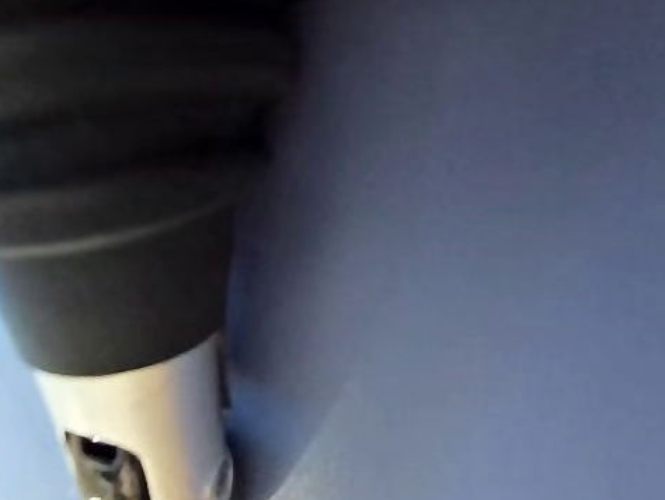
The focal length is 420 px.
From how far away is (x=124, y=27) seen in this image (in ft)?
0.246

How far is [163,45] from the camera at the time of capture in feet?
0.249

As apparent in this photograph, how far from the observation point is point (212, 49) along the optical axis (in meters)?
0.071

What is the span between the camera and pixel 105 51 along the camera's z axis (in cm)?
7.5

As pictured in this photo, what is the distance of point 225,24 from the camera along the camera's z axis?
6.7cm

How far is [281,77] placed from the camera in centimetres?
8.0

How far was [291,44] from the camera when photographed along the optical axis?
0.086 meters

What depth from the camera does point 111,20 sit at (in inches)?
2.94

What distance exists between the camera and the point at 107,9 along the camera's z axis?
7.4cm
